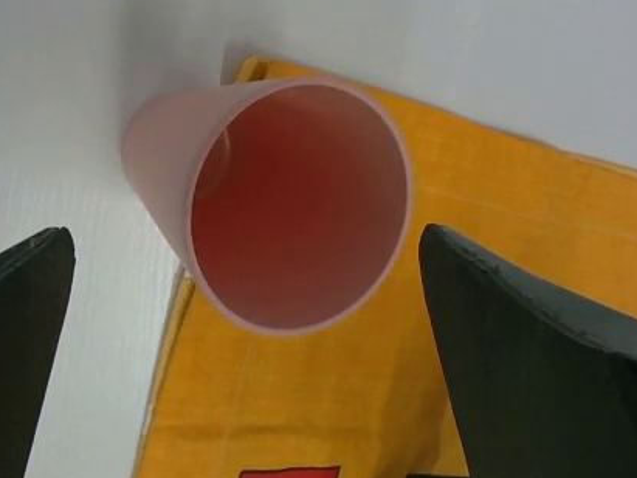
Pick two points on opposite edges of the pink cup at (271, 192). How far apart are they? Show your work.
True span ≈ 8.4 cm
Edges: (177, 255), (386, 116)
Span in pixels = sqrt((386 - 177)^2 + (255 - 116)^2) = 251 px
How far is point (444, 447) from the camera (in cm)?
42.8
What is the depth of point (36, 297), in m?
0.124
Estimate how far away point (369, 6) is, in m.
0.345
